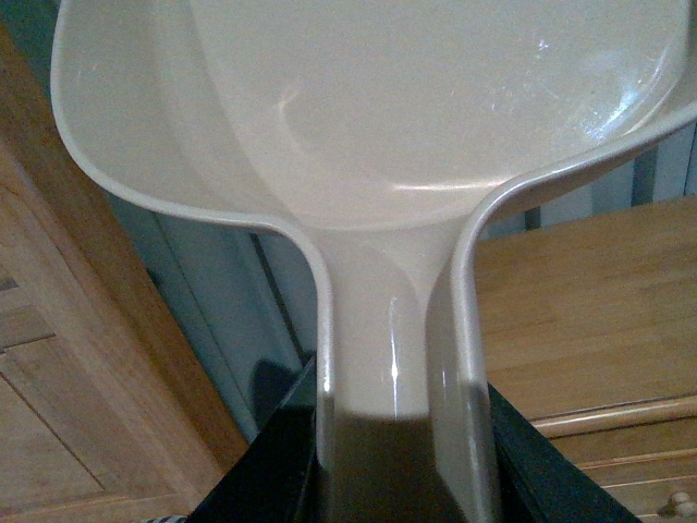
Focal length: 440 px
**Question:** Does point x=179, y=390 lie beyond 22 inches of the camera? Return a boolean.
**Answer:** False

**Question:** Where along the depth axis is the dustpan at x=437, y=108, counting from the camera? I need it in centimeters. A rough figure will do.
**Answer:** About 16 centimeters.

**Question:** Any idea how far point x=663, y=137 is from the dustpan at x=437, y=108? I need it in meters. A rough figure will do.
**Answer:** About 0.09 meters.

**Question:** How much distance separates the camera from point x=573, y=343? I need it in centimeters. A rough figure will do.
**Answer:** About 52 centimeters.

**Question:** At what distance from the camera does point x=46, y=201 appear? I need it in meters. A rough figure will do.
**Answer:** About 0.30 meters.

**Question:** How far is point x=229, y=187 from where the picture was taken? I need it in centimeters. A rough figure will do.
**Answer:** About 17 centimeters.

